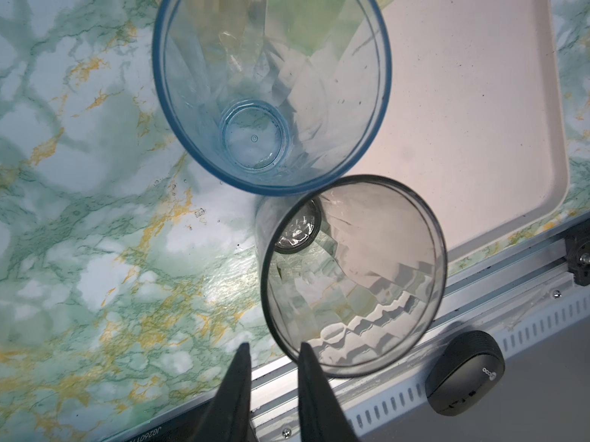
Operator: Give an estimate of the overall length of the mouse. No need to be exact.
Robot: 4 inches
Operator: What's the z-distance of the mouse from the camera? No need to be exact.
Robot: 10 inches
